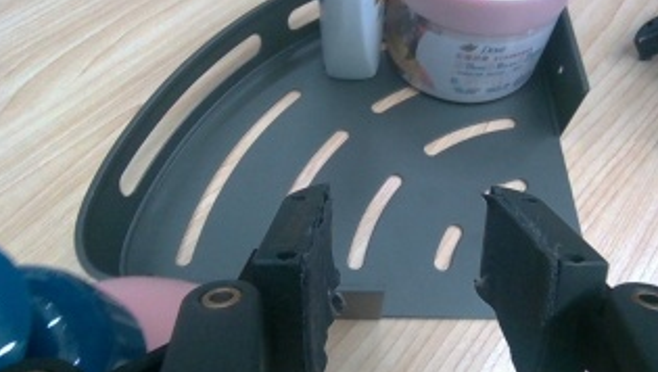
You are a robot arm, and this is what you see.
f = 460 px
* **viewer distance to the point at (157, 233) (metres):** 0.226
* **estimated depth of the bottle near (349, 21) (metres):** 0.224
* **the point at (406, 30) observed depth (metres):** 0.237
* **distance from camera to the tray near (539, 155) (metres):** 0.237
* **depth of the point at (466, 233) (metres):** 0.218
* **viewer distance to the point at (567, 370) (metres):** 0.075
* **the point at (527, 260) z-depth (metres):** 0.081
